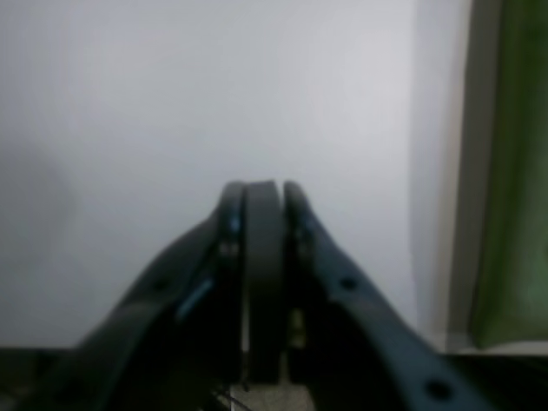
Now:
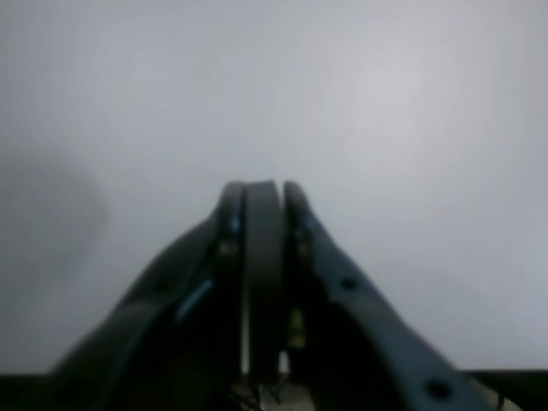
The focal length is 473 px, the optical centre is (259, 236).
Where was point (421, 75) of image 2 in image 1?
[270, 74]
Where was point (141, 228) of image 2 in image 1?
[3, 213]
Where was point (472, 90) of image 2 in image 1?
[317, 90]
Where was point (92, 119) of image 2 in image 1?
out of view
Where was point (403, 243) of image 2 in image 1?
hidden
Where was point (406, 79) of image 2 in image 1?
[256, 78]
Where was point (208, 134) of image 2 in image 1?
[68, 126]
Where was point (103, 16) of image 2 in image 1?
out of view
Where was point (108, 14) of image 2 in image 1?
out of view
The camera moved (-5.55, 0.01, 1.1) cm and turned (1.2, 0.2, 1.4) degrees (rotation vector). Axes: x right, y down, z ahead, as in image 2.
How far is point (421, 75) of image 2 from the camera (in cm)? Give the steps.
Match in image 1: (270, 74)
Lens distortion: small
Corrected for the turn = (270, 74) rotated by (-1.2, -0.2, -1.4) degrees = (264, 85)
Disparity in x = 264 - 421 = -157 px
Pixels from centre = 264 - 259 = 5 px
Depth = (focal length × move right - pixels from centre × move ahead) / disparity = (473 × (-5.55) - 5 × 1.1) / (-157) = (-2625.15 - 5.5) / (-157) = -2630.65 / (-157) = 16.8 cm
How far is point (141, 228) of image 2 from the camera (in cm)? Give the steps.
Match in image 1: (3, 213)
Lens distortion: small
Corrected for the turn = (3, 213) rotated by (-1.2, -0.2, -1.4) degrees = (1, 229)
Disparity in x = 1 - 141 = -140 px
Pixels from centre = 1 - 259 = -258 px
Depth = (focal length × move right - pixels from centre × move ahead) / disparity = (473 × (-5.55) - (-258) × 1.1) / (-140) = (-2625.15 - (-283.8)) / (-140) = -2341.35 / (-140) = 16.7 cm
